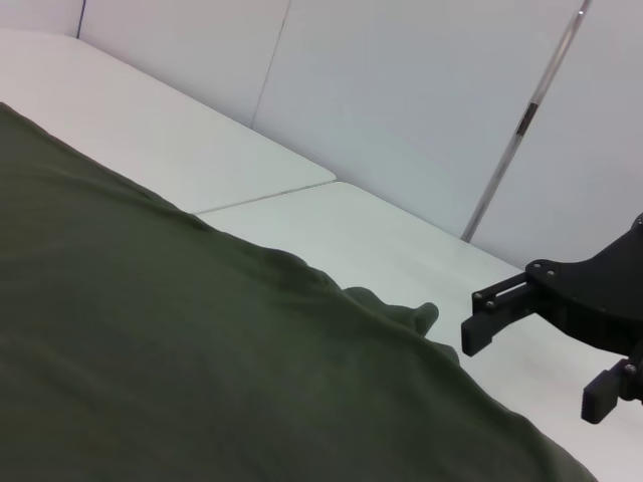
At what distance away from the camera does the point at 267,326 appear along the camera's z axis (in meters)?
0.459

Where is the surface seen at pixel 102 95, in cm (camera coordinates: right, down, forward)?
(-29.1, -20.6, 84.9)

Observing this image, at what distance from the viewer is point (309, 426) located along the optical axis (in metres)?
0.380

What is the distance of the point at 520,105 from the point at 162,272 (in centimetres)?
53.3

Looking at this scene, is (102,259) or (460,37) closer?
(102,259)

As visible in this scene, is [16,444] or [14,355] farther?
[14,355]

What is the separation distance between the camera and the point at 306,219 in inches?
28.15

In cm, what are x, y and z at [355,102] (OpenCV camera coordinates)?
(5.9, -20.9, 89.8)

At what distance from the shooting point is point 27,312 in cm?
38.4

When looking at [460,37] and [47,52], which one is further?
[47,52]

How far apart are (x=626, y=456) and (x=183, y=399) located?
35.2 centimetres

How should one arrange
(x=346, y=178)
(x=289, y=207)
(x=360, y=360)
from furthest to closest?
(x=346, y=178)
(x=289, y=207)
(x=360, y=360)

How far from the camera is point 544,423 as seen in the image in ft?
1.603

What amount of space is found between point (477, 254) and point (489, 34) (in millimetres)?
285

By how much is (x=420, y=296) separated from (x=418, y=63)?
0.371 meters

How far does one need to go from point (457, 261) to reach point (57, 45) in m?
0.727

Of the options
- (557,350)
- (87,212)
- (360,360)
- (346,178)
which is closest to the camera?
(360,360)

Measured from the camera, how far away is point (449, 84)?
82.8 centimetres

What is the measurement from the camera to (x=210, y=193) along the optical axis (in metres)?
0.677

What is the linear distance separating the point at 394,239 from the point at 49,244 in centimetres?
42.2

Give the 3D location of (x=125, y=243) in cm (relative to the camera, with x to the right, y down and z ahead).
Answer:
(-15.4, -0.1, 50.0)

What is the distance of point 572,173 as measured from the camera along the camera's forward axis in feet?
2.565

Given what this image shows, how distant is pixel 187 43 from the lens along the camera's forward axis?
101.7 centimetres
